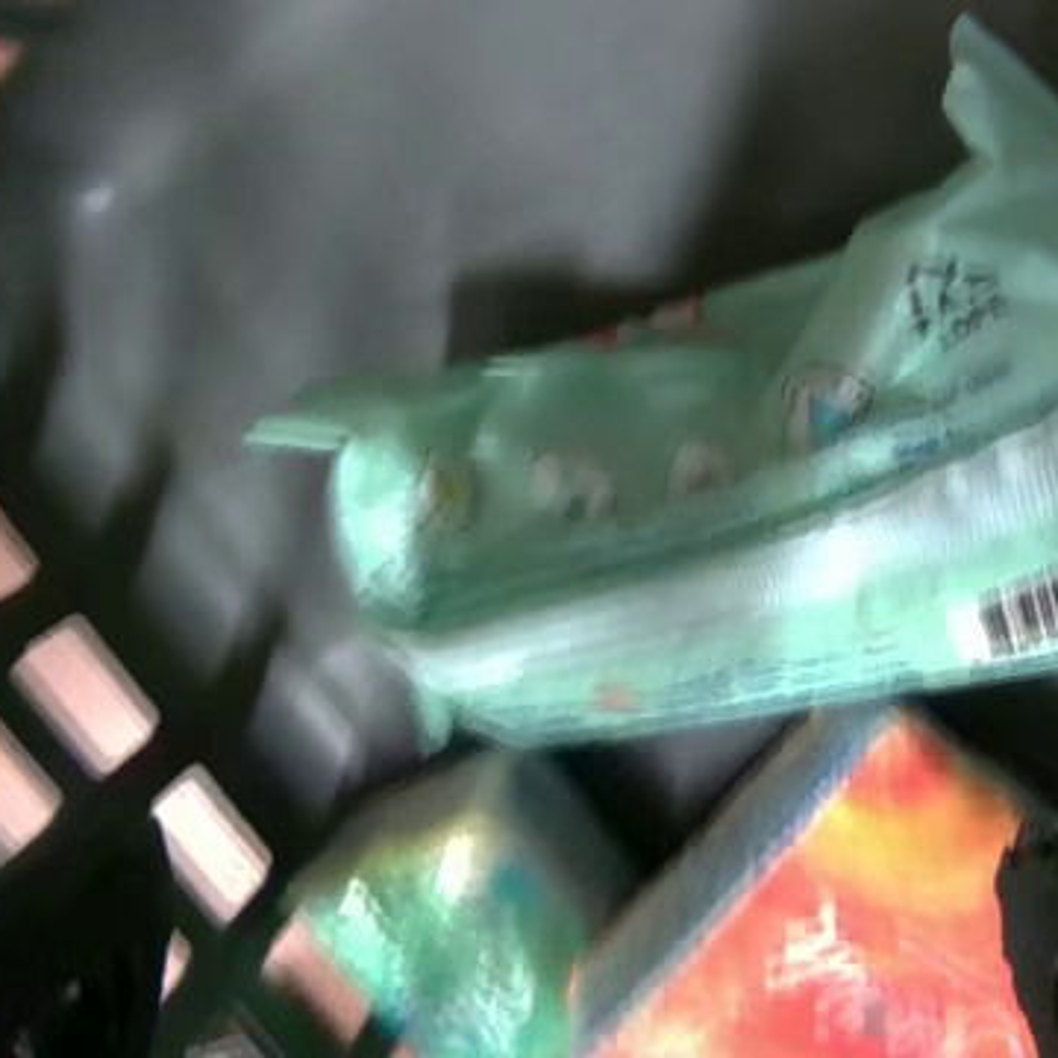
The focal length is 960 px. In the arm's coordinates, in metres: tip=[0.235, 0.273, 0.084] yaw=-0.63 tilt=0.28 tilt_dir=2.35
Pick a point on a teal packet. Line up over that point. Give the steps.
Teal packet: at (836, 489)
Spot straight below the gripper: (622, 735)
Offset right in the image ~ 0.020 m
Offset up in the image ~ 0.033 m
Image right, in the arm's axes = (cos(yaw), sin(yaw)) = (cos(-0.63), sin(-0.63)) = (0.808, -0.589)
Image up, in the arm's axes = (-sin(yaw), cos(yaw)) = (0.589, 0.808)
Move = offset right * image right + offset up * image up = 0.020 * (0.808, -0.589) + 0.033 * (0.589, 0.808) = (0.036, 0.015) m
Target = tip + move = (0.235, 0.273) + (0.036, 0.015) = (0.271, 0.288) m
Distance to move = sqrt(0.036**2 + 0.015**2) = 0.039 m
Already lined up (within 0.02 m)? 0.039 >= 0.02, so no
